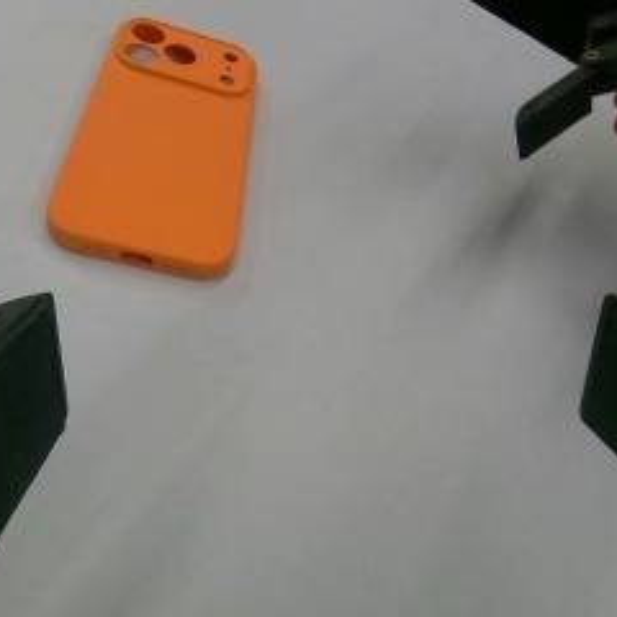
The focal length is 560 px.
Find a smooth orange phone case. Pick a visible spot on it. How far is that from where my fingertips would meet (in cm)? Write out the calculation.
Where the fingertips would meet: at (311, 345), depth: about 11.4 cm
Smooth orange phone case: at (145, 199), depth: about 22.9 cm
Forward = object depth - fingertip depth = 22.9 - 11.4 = 11.5 cm
Right of the fingertips: about -5.9 cm
Down from the fingertips: about -5.2 cm
Straight-line distance = sqrt(forward^2 + right^2 + down^2) = sqrt(11.5^2 + (-5.9)^2 + (-5.2)^2) = 13.9 cm
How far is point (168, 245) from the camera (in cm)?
22.0
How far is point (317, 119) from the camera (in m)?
0.31
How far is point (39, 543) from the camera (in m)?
0.16
